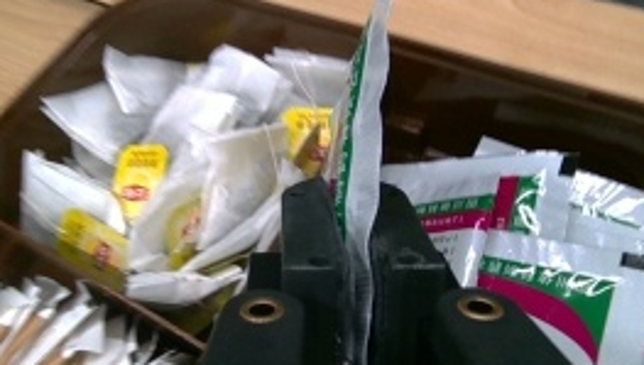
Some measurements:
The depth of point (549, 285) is 157 mm.
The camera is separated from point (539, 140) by 199 mm.
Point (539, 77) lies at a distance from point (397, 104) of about 59 mm.
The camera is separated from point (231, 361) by 60 mm.
